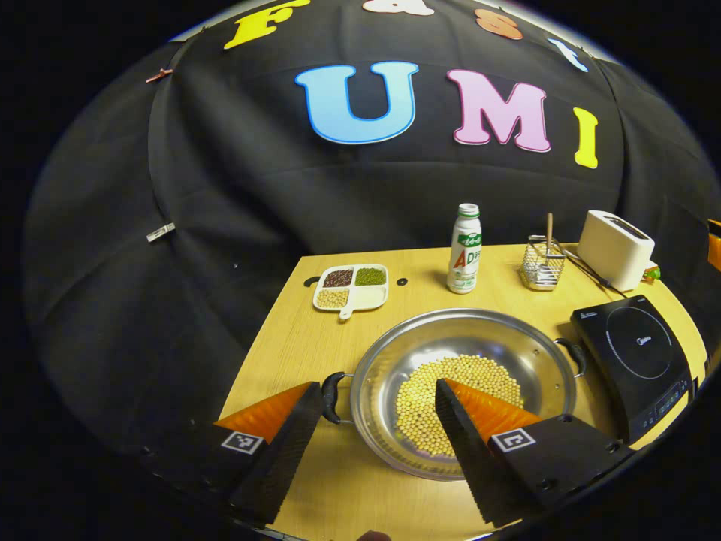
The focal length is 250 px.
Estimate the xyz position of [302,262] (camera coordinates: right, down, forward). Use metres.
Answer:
(-0.175, -0.027, 0.706)

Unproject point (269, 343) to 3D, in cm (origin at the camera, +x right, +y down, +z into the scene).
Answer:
(-17.8, 16.1, 42.7)

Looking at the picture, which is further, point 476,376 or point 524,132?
point 524,132

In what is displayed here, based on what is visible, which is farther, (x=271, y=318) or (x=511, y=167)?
(x=511, y=167)

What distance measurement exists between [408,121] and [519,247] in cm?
53.8

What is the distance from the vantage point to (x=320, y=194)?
647 millimetres

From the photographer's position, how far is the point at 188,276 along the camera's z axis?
61.7 cm

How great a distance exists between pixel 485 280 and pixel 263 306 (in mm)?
740

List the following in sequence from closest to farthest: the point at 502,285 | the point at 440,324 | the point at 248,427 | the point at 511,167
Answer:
the point at 248,427, the point at 440,324, the point at 502,285, the point at 511,167

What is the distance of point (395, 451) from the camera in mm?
195

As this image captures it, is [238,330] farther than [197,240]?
Yes

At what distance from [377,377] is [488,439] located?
0.25 m

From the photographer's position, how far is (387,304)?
0.50 m

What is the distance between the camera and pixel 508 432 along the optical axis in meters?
0.06

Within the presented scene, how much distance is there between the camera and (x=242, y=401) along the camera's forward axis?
30.8 cm

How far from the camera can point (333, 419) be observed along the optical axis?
25.3 centimetres

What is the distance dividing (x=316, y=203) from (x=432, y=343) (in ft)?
1.73

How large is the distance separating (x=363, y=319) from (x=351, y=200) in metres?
0.40

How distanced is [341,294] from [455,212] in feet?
1.52

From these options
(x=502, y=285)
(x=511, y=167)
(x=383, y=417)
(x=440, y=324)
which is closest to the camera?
(x=383, y=417)

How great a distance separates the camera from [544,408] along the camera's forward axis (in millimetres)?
191

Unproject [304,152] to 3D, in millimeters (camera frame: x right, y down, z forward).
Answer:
(-155, -361, 569)

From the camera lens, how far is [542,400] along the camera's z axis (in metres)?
0.20
